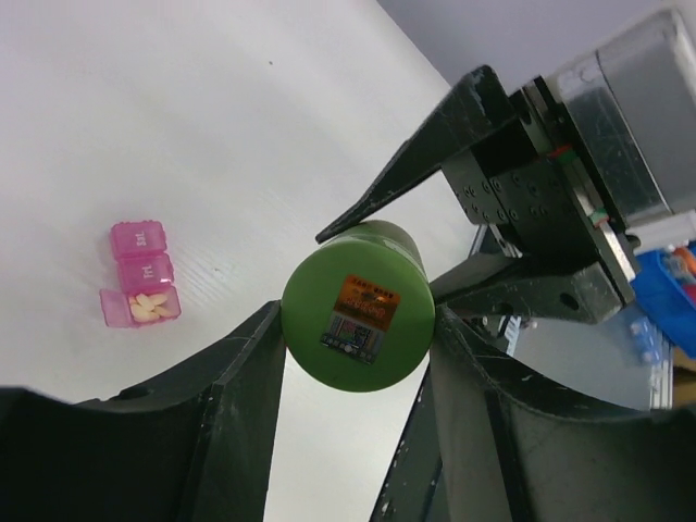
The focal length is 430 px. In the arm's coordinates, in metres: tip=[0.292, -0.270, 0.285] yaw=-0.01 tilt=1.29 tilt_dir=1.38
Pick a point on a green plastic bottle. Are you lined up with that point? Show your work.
Green plastic bottle: pixel (356, 307)
Where the gripper would land if lowered straight down: (356, 316)
Error right in the picture ≈ -0.010 m
Error up in the picture ≈ -0.002 m
Picture right, in the arm's axes = (cos(yaw), sin(yaw)) = (cos(-0.01), sin(-0.01)) = (1.000, -0.010)
Picture up, in the arm's axes = (-sin(yaw), cos(yaw)) = (0.010, 1.000)
Move = error right × picture right + error up × picture up = -0.010 × (1.000, -0.010) + (-0.002) × (0.010, 1.000) = (-0.010, -0.002) m
Goal = tip + move = (0.292, -0.270) + (-0.010, -0.002) = (0.282, -0.272) m
Distance to move = √((-0.010)² + (-0.002)²) = 0.010 m
Lined up (within 0.02 m)? 0.010 < 0.02, so yes
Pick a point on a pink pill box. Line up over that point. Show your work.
Pink pill box: pixel (146, 301)
Where the gripper would land if lowered straight down: (356, 316)
Error right in the picture ≈ -0.048 m
Error up in the picture ≈ 0.057 m
Picture right, in the arm's axes = (cos(yaw), sin(yaw)) = (cos(-0.01), sin(-0.01)) = (1.000, -0.010)
Picture up, in the arm's axes = (-sin(yaw), cos(yaw)) = (0.010, 1.000)
Move = error right × picture right + error up × picture up = -0.048 × (1.000, -0.010) + 0.057 × (0.010, 1.000) = (-0.047, 0.057) m
Goal = tip + move = (0.292, -0.270) + (-0.047, 0.057) = (0.245, -0.213) m
Distance to move = √((-0.047)² + 0.057²) = 0.074 m
Lined up before the move (within 0.02 m)? 0.074 ≥ 0.02, so no
